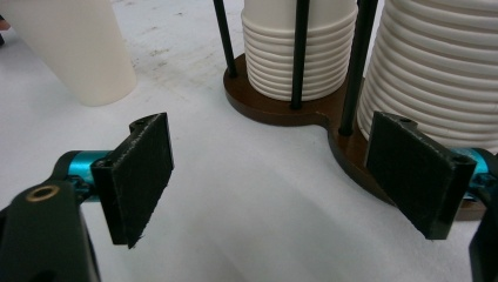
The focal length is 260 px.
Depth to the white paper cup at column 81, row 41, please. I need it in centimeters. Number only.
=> 18.0
